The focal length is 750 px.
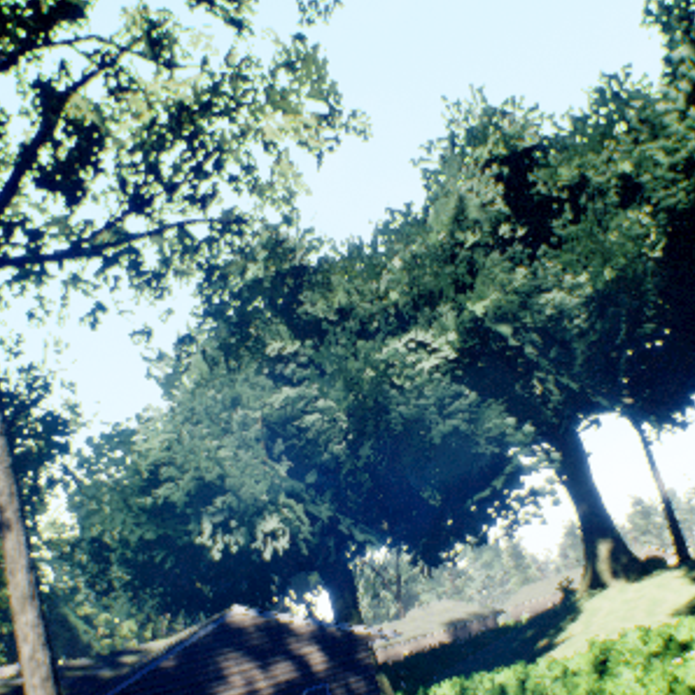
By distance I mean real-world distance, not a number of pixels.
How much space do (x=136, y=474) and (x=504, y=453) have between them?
1659cm

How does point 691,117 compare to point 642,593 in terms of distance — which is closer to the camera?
point 691,117

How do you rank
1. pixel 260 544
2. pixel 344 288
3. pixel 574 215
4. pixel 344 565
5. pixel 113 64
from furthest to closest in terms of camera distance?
pixel 574 215, pixel 344 565, pixel 344 288, pixel 260 544, pixel 113 64

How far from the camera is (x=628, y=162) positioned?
4137 centimetres

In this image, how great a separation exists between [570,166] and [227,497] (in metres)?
25.2

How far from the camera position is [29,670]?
13.4m

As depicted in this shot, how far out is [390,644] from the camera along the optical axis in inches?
2560

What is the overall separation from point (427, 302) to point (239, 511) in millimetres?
13994

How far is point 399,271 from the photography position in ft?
128

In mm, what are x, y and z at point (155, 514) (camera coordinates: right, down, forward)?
(-9038, 7954, 34633)

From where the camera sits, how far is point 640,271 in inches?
1309

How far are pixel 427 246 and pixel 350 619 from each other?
1924 cm

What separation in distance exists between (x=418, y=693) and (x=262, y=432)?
15.2m

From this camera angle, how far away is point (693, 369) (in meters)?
39.3

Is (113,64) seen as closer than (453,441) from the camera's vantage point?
Yes

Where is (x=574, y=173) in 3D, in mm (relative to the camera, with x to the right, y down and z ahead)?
(12296, -9144, 41336)

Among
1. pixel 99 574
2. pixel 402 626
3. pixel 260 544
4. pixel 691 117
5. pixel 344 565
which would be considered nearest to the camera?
pixel 691 117

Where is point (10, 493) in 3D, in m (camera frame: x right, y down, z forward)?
(-6.54, 2.88, 14.42)

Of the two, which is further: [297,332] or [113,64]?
[297,332]

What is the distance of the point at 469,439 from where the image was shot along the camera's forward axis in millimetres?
32329

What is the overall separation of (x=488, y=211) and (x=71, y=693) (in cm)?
2875

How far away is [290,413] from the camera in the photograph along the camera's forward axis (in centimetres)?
3497

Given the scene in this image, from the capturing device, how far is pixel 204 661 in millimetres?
23037
